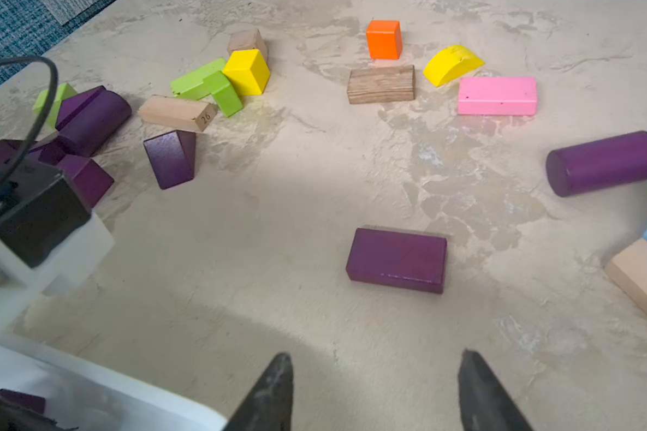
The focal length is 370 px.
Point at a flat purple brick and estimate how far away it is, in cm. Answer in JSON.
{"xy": [396, 259], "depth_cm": 22.5}
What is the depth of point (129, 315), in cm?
24.8
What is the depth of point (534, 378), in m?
0.19
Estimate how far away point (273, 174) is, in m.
0.30
